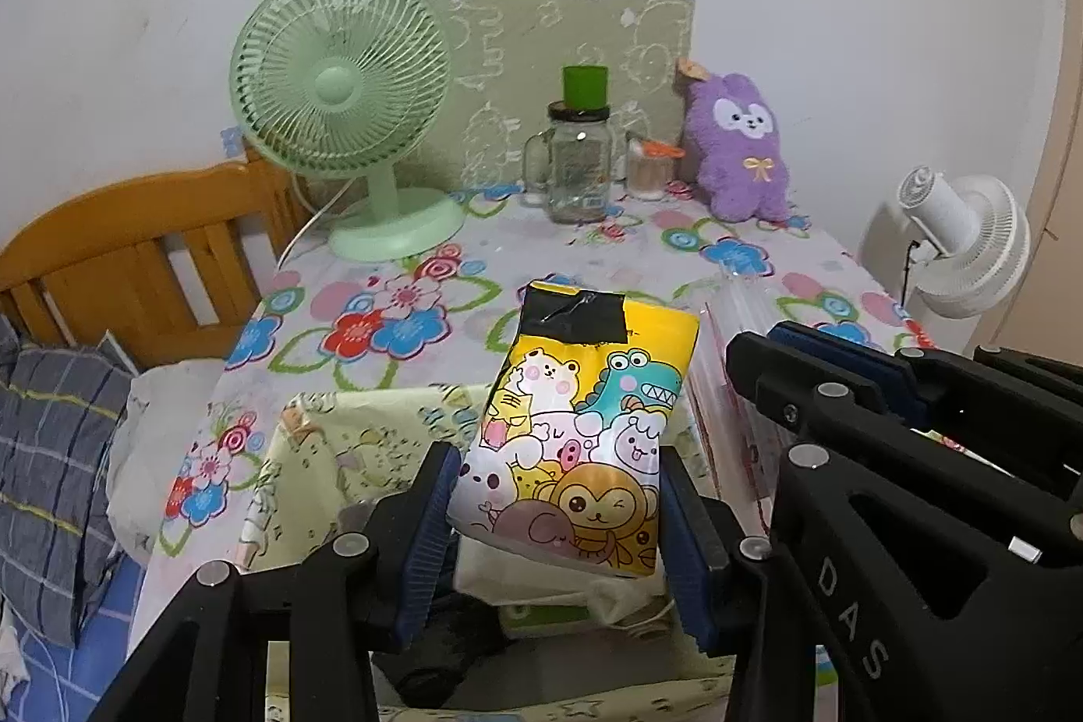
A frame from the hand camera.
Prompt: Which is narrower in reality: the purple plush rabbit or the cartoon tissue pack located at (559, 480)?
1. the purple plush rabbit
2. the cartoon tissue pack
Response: 2.

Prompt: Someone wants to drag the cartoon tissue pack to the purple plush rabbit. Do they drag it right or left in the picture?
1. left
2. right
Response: 2.

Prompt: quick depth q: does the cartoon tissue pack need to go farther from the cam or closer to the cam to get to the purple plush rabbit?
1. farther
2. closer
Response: 1.

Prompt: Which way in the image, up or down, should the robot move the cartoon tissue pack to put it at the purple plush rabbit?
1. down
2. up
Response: 2.

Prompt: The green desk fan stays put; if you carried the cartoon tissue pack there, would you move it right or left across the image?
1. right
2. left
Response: 2.

